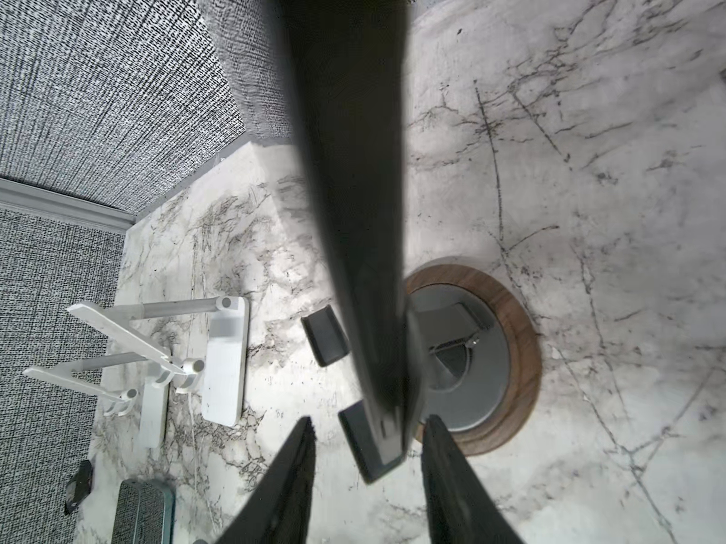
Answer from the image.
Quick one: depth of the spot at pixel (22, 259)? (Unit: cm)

approx. 58.2 cm

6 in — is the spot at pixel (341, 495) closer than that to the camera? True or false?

false

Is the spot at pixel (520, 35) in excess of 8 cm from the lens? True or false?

true

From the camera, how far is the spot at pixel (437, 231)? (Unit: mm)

approx. 193 mm

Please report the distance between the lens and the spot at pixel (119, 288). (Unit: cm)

approx. 61.6 cm

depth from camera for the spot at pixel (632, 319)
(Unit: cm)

approx. 12.7 cm

